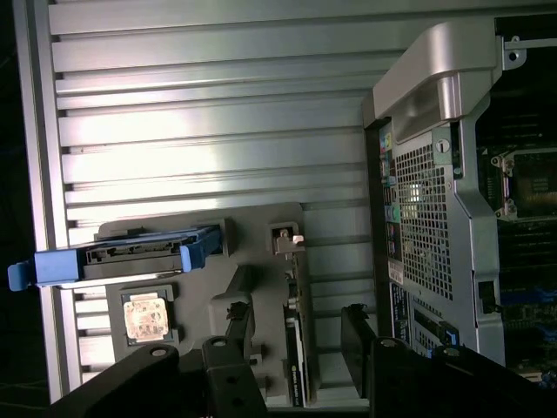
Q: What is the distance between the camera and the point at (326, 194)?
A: 371 mm
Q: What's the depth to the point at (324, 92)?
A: 367 mm
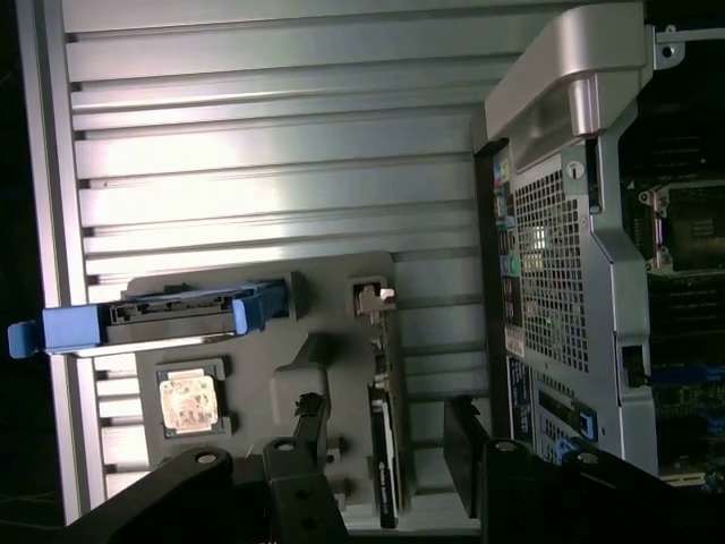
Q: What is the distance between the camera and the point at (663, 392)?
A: 358 mm
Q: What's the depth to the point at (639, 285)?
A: 204 mm
